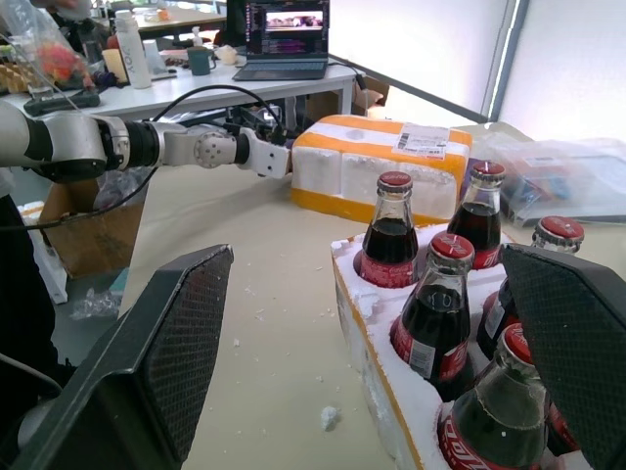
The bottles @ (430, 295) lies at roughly 24.6 cm from the camera.
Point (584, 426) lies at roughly 7.0 cm from the camera.
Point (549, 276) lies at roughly 8.1 cm from the camera.
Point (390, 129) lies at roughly 59.6 cm from the camera.
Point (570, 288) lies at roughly 7.4 cm from the camera.
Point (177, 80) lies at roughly 144.9 cm from the camera.
